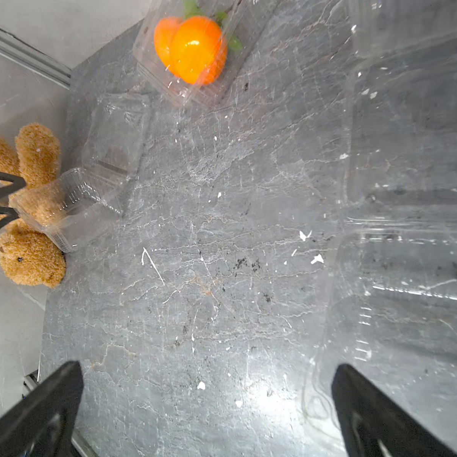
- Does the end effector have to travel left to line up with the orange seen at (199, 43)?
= Yes.
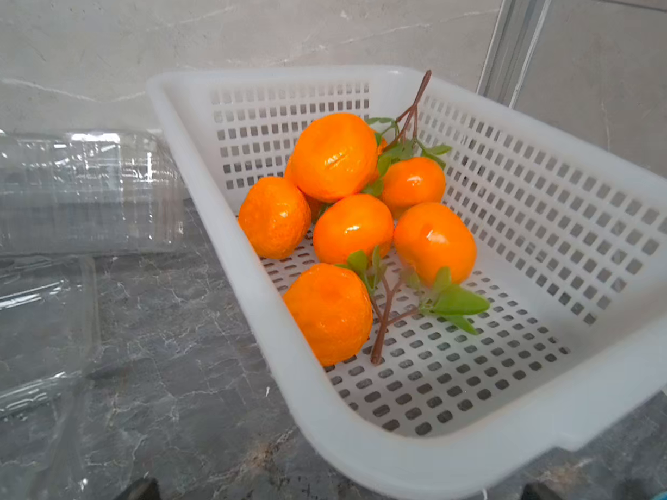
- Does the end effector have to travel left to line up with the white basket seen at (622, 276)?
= No.
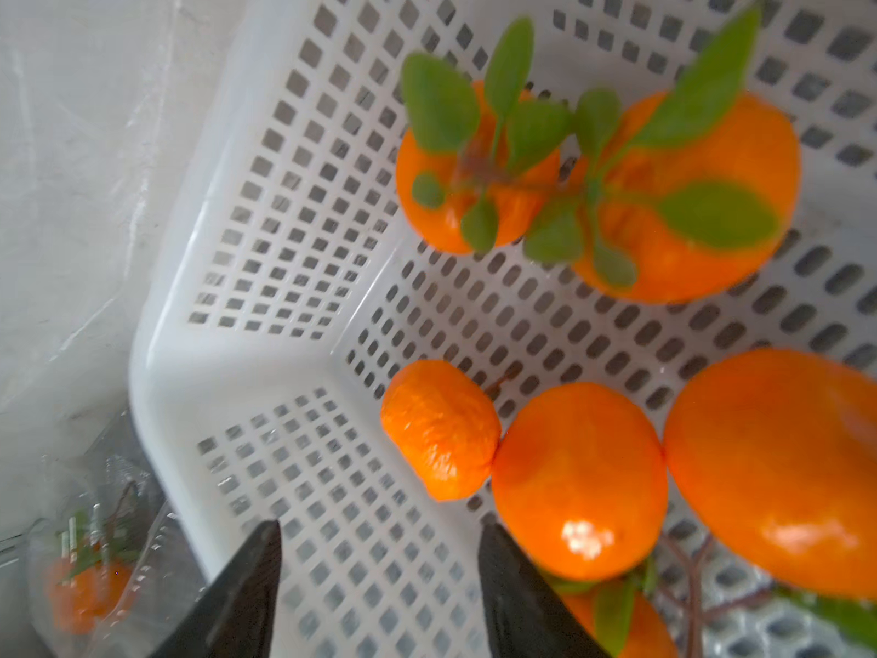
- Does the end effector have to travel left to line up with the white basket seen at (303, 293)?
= Yes.
